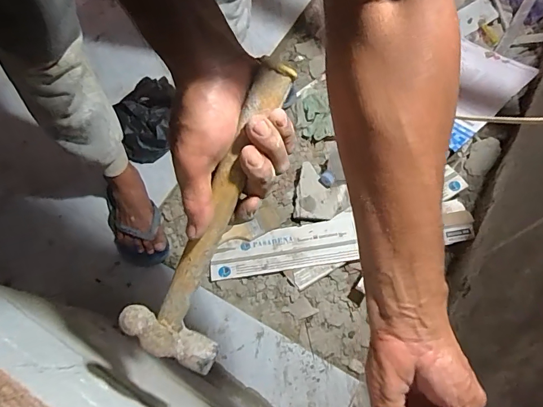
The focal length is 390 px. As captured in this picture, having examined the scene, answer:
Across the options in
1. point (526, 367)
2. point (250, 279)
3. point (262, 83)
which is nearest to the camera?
point (262, 83)

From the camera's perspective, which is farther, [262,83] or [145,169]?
[145,169]

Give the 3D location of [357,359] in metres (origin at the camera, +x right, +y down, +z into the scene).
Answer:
(0.190, 0.347, 0.863)

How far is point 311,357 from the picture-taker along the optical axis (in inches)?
33.58

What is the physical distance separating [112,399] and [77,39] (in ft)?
1.711

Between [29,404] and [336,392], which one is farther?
[336,392]

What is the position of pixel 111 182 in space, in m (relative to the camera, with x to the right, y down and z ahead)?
(-0.364, -0.047, 0.907)

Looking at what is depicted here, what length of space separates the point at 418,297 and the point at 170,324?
0.214 metres

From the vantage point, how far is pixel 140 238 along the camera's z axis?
91.9 cm

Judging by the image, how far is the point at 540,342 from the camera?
0.388 meters

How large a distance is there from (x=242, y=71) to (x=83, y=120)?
527 mm

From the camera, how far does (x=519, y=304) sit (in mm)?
465

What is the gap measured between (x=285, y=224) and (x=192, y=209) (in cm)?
70.1

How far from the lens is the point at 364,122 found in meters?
0.268

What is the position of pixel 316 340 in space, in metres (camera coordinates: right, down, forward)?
(0.100, 0.303, 0.864)

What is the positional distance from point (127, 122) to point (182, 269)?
741 millimetres

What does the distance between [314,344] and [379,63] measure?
2.393 feet

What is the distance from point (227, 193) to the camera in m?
0.312

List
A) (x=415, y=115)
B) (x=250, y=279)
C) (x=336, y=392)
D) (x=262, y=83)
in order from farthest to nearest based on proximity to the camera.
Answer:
(x=250, y=279) → (x=336, y=392) → (x=262, y=83) → (x=415, y=115)

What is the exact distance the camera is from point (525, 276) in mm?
481

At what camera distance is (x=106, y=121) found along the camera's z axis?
0.747 meters

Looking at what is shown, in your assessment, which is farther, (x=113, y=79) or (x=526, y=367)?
(x=113, y=79)

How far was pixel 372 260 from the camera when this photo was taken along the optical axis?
0.986 feet
